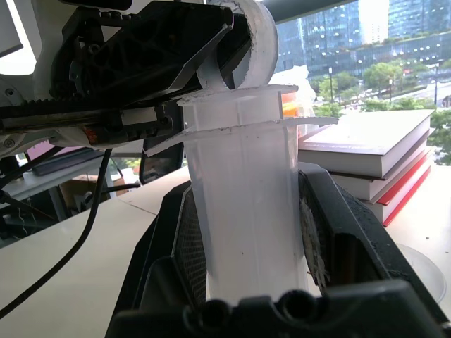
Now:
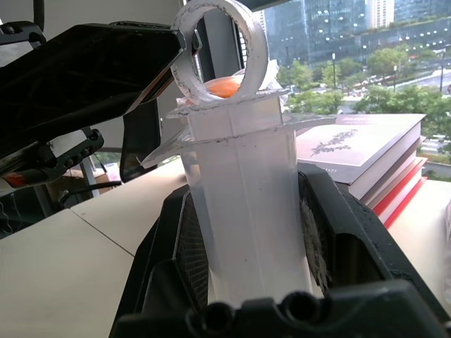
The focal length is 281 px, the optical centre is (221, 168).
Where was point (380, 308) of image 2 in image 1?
on the gripper
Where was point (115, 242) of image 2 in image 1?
hidden
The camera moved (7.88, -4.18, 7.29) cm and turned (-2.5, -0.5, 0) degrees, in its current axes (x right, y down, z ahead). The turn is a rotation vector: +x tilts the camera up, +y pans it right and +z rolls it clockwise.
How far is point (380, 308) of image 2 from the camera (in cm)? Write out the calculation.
Match in image 1: it moves with the camera, so can't triangulate
Depth by eye ≈ 5.2 cm
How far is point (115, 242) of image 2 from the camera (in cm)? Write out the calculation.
Match in image 1: hidden, so can't triangulate
Depth by eye ≈ 44.2 cm
